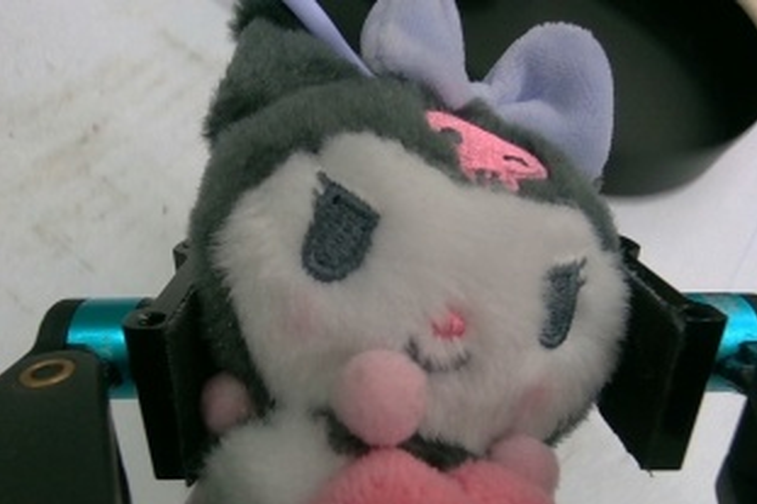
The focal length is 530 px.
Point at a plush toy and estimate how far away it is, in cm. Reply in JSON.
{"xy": [405, 242], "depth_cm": 7.1}
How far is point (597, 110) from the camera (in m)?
0.086
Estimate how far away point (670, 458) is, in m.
0.086
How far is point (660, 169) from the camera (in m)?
0.204
